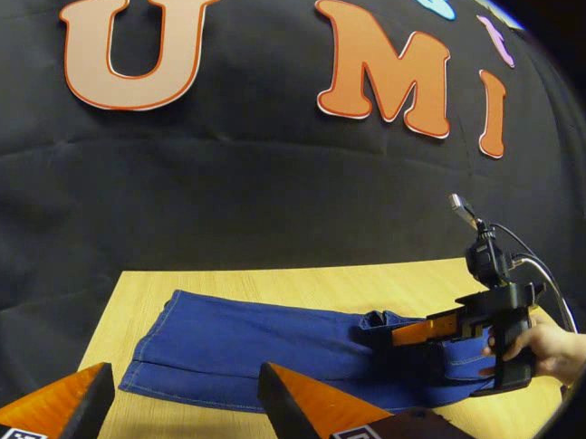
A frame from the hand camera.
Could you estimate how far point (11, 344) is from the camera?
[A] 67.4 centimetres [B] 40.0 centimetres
B
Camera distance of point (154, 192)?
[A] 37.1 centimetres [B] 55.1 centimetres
B
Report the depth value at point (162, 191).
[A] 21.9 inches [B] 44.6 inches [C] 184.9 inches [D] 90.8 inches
A
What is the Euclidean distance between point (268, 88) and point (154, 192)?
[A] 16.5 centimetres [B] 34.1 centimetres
B
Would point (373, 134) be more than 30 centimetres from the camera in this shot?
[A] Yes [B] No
A
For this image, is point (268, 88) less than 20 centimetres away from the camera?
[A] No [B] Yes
A
